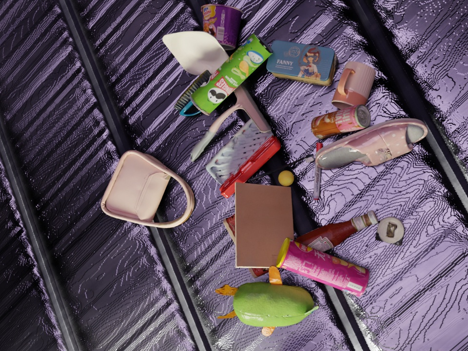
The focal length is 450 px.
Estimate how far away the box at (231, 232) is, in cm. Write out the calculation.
Edge pixels: (226, 218), (261, 275)
Actual size across the line of sight ≈ 16.8 cm
Size in pixels = √((261 - 226)² + (275 - 218)²) = 67 px
Distance = focal length × actual size / size in pixels = 450 × 16.8 / 67 = 112.8 cm
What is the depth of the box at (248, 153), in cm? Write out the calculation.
Edge pixels: (220, 191), (276, 137)
Actual size across the line of sight ≈ 20.2 cm
Size in pixels = √((276 - 220)² + (191 - 137)²) = 78 px
Distance = focal length × actual size / size in pixels = 450 × 20.2 / 78 = 116.5 cm
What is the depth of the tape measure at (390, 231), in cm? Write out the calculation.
Edge pixels: (377, 227), (404, 233)
Actual size across the line of sight ≈ 6.6 cm
Size in pixels = √((404 - 377)² + (233 - 227)²) = 28 px
Distance = focal length × actual size / size in pixels = 450 × 6.6 / 28 = 106.1 cm
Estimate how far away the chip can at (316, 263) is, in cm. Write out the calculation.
Edge pixels: (279, 251), (367, 283)
Actual size across the line of sight ≈ 22.0 cm
Size in pixels = √((367 - 279)² + (283 - 251)²) = 94 px
Distance = focal length × actual size / size in pixels = 450 × 22.0 / 94 = 105.3 cm
